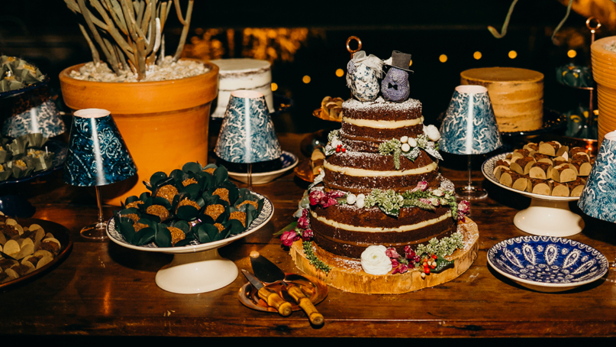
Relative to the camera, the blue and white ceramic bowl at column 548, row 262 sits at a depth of one hundred sixty-two centimetres.
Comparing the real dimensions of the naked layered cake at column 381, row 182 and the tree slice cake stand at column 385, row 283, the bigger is the naked layered cake.
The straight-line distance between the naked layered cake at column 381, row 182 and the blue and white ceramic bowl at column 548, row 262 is thirty-two centimetres.
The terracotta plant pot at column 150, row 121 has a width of thirty centimetres.
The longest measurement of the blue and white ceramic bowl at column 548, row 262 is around twenty-one centimetres.
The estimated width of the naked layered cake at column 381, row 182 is twenty-five centimetres.
